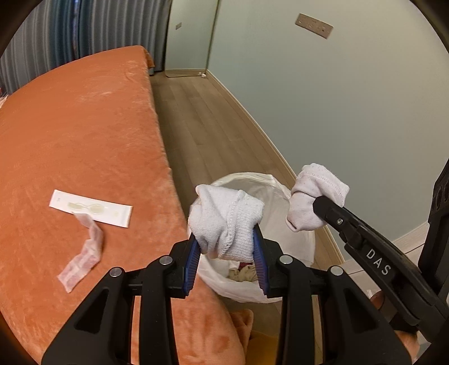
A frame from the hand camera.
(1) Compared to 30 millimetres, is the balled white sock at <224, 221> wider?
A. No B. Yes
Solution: B
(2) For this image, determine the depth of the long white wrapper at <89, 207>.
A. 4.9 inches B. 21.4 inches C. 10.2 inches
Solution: C
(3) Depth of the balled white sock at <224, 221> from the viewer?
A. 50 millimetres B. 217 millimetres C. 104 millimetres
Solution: C
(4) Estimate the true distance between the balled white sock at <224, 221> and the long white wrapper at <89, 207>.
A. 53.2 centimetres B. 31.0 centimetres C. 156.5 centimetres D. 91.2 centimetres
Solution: B
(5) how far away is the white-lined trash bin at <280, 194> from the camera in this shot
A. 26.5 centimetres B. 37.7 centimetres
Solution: B
